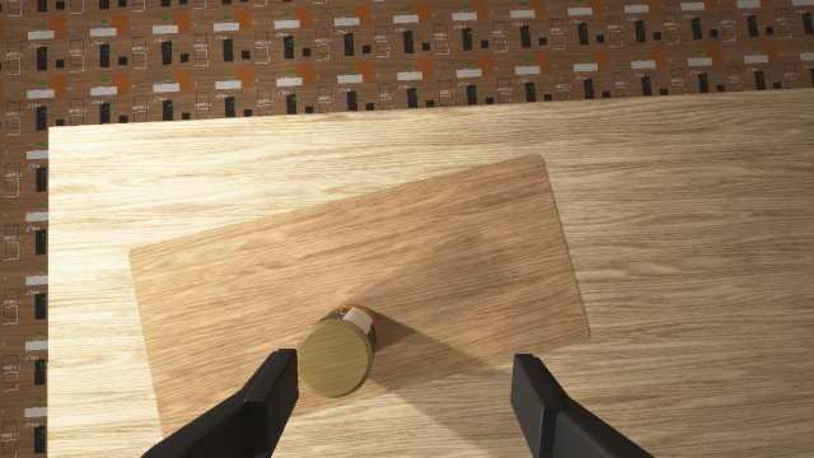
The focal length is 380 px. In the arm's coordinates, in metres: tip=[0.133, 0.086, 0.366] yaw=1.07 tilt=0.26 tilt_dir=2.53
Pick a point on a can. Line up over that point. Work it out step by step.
Can: pixel (338, 351)
Where the gripper would land: (399, 300)
Offset right in the picture ~ -0.051 m
Offset up in the picture ~ -0.030 m
Picture right, in the arm's axes = (cos(yaw), sin(yaw)) = (cos(1.07), sin(1.07)) = (0.480, 0.877)
Picture up, in the arm's axes = (-sin(yaw), cos(yaw)) = (-0.877, 0.480)
Move = offset right * picture right + offset up * picture up = -0.051 * (0.480, 0.877) + (-0.030) * (-0.877, 0.480) = (0.002, -0.059) m
Goal = tip + move = (0.133, 0.086) + (0.002, -0.059) = (0.135, 0.027) m
Distance to move = sqrt(0.002**2 + (-0.059)**2) = 0.059 m
Lined up already (within 0.02 m)? 0.059 >= 0.02, so no
